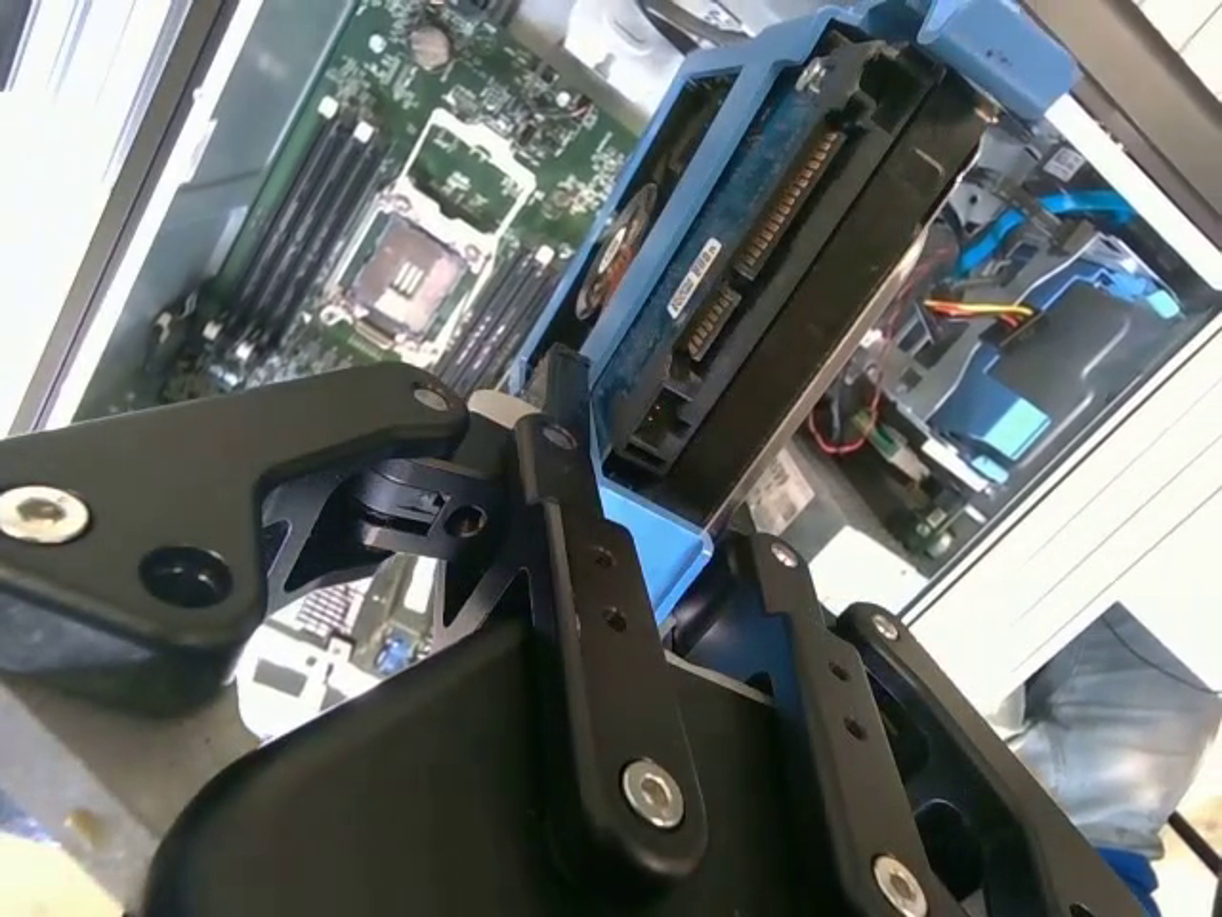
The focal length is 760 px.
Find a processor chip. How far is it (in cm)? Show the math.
Location: (409, 276)
Edges: (376, 314), (430, 235)
Size in the image = √((430 - 376)² + (314 - 235)²) = 96 px
Actual size ≈ 6.0 cm
Depth = focal length · actual size / size in the image = 760 · 6.0 / 96 = 47.5 cm
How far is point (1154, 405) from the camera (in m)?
0.353
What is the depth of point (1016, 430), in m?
0.368
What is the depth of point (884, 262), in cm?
12.2
